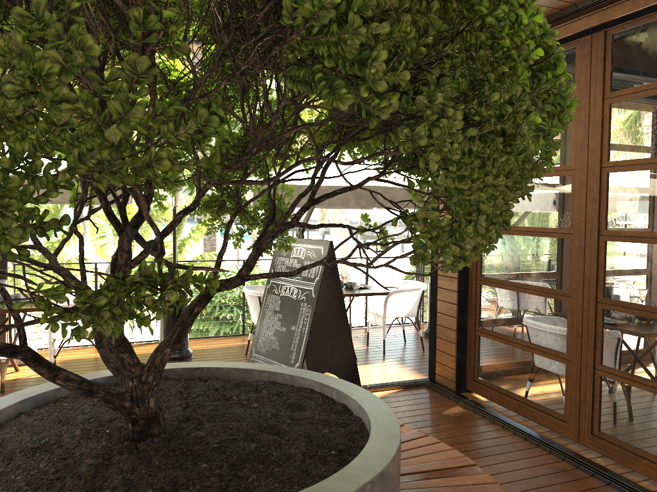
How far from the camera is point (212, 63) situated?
8.67 ft

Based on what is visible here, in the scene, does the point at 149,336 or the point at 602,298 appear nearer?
the point at 602,298

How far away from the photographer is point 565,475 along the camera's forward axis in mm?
3541

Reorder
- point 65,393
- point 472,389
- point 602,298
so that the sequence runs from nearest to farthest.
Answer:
point 65,393 → point 602,298 → point 472,389

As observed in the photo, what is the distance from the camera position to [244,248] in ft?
202

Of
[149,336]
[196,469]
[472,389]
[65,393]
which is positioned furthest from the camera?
[149,336]

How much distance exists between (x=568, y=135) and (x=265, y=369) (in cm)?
276

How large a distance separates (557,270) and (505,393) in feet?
3.90

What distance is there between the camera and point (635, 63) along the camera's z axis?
355 centimetres

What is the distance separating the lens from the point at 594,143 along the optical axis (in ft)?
12.5

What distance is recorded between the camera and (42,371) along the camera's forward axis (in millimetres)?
1719

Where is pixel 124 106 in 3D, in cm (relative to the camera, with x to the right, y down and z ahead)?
(-27, -17, 76)

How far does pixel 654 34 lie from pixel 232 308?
969cm

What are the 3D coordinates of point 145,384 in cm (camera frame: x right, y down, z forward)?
(-61, 50, 191)

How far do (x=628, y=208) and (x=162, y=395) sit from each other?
298 centimetres

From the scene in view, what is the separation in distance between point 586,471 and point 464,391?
5.31ft

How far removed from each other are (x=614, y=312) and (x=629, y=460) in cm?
92

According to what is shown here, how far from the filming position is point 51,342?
5185 mm

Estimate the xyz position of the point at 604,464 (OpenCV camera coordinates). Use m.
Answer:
(1.80, 1.49, 3.71)

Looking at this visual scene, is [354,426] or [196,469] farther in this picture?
[354,426]

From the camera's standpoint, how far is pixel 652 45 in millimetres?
3440

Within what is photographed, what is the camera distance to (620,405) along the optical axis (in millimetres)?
3653

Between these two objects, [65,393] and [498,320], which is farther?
[498,320]
